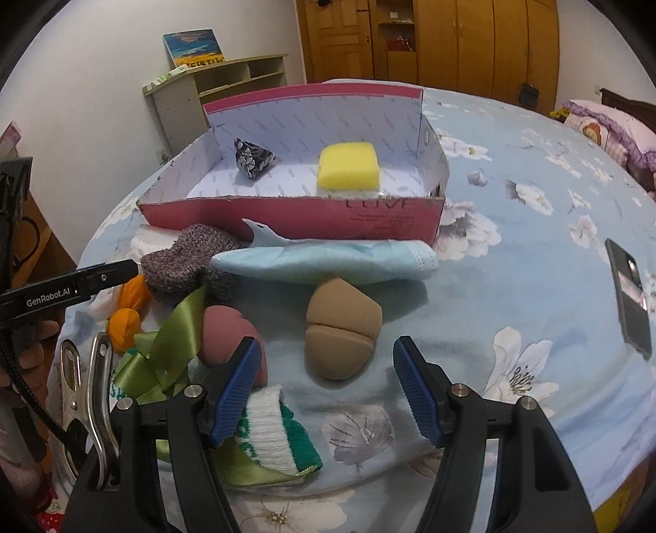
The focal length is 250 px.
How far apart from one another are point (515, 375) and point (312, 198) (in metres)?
0.167

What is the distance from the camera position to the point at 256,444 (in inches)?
3.29

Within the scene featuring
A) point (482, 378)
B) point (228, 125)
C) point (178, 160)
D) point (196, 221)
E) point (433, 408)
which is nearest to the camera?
point (433, 408)

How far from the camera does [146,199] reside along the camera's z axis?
20.4 centimetres

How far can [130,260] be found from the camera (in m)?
0.163

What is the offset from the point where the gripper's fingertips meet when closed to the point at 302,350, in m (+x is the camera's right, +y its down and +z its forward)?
(-0.016, 0.007, 0.014)

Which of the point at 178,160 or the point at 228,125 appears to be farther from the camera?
the point at 228,125

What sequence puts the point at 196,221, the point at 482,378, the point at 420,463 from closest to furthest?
1. the point at 420,463
2. the point at 482,378
3. the point at 196,221

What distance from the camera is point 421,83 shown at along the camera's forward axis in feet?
6.412

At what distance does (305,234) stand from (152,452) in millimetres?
159

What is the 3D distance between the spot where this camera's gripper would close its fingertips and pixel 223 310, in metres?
0.063

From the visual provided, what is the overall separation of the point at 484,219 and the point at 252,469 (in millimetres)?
238

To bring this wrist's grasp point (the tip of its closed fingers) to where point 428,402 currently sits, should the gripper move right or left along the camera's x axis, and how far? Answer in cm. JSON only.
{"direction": "right", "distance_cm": 3.2}

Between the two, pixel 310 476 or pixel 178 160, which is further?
pixel 178 160

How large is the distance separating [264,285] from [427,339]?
11.3cm

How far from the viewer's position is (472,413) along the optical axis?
0.198 feet

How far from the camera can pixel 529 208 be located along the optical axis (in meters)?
0.193

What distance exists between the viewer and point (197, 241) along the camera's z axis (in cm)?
16.4

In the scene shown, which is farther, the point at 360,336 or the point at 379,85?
the point at 379,85

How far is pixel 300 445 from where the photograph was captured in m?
0.094

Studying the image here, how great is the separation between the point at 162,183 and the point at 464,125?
539mm

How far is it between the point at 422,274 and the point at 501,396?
0.289ft

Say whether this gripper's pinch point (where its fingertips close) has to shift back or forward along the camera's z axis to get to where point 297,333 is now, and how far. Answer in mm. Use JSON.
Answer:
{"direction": "forward", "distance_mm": 21}

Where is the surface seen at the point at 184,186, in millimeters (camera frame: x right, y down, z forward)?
(-176, -109, 258)

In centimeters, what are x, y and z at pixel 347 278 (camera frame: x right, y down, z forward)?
(0.9, 0.2, 13.0)

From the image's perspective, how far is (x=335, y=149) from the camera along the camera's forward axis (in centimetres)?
24.0

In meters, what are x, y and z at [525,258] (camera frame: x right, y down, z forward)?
(0.158, -0.013, 0.158)
